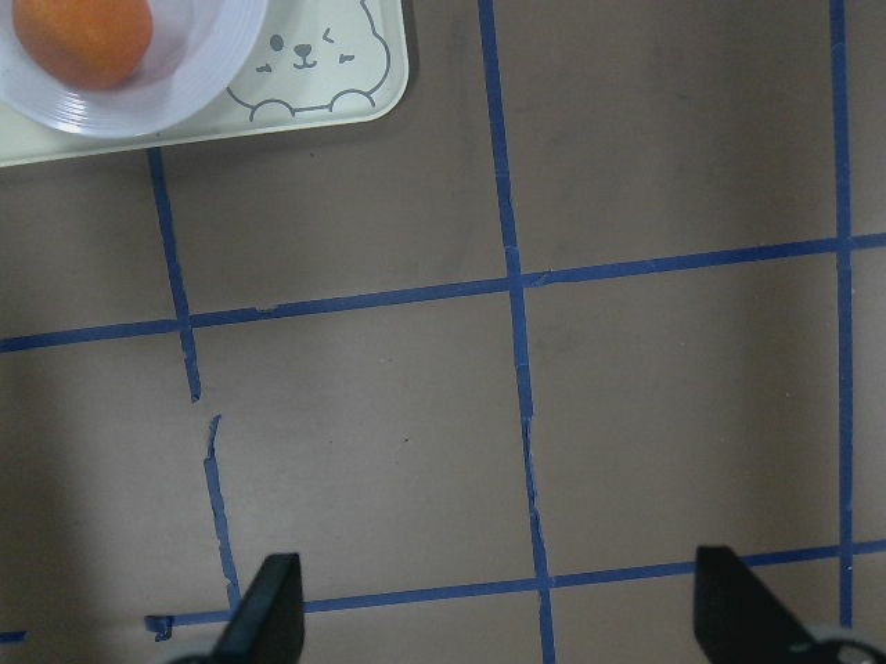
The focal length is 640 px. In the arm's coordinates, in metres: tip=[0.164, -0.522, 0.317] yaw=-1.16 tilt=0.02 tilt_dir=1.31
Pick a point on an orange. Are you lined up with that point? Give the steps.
Orange: at (82, 33)
Going straight down, the gripper lands at: (469, 366)
Gap right in the image ~ -0.229 m
Gap up in the image ~ 0.220 m
Image right, in the arm's axes = (cos(yaw), sin(yaw)) = (cos(-1.16), sin(-1.16)) = (0.399, -0.917)
Image up, in the arm's axes = (-sin(yaw), cos(yaw)) = (0.917, 0.399)
Move = gap right * image right + gap up * image up = -0.229 * (0.399, -0.917) + 0.220 * (0.917, 0.399) = (0.110, 0.298) m
New position = tip + move = (0.164, -0.522) + (0.110, 0.298) = (0.274, -0.224) m
Length of the move = sqrt(0.110**2 + 0.298**2) = 0.318 m
Lined up (within 0.02 m)? 0.318 >= 0.02, so no
